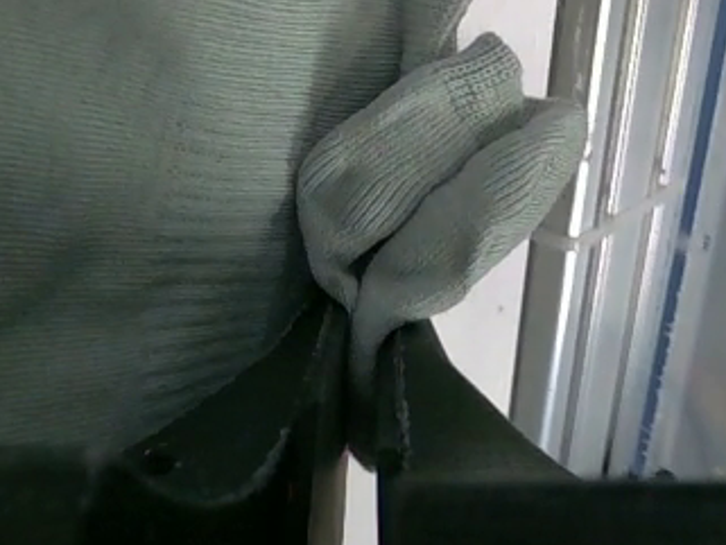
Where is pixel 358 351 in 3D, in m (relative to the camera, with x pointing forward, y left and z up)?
(0.115, 0.000, -0.010)

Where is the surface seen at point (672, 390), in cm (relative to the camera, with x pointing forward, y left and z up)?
(29.8, -10.5, -3.9)

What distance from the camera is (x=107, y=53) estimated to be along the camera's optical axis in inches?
4.08

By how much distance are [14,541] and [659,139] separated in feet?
0.741

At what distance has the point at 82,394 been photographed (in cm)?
11.6

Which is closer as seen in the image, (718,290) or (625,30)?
(625,30)

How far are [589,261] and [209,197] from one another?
133mm

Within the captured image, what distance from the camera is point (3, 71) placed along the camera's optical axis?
3.73 inches

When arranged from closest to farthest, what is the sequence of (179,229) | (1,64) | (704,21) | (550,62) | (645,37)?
1. (1,64)
2. (179,229)
3. (550,62)
4. (645,37)
5. (704,21)

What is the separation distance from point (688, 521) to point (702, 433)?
13.54 inches

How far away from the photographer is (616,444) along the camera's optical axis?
0.283 metres

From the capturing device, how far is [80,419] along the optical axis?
0.385 ft

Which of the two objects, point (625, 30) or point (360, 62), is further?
point (625, 30)

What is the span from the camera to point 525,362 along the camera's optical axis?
0.225m

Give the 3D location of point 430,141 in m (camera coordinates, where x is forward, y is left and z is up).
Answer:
(0.129, -0.010, 0.019)

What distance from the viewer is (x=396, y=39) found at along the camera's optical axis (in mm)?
135

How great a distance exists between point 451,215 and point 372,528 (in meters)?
0.097

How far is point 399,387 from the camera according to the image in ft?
0.320

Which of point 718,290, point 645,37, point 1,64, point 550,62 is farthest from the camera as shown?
point 718,290

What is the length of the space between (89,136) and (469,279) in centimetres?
5.4

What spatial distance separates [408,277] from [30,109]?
0.056 meters

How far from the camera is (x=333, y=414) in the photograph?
0.297 feet

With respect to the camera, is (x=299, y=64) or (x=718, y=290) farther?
(x=718, y=290)
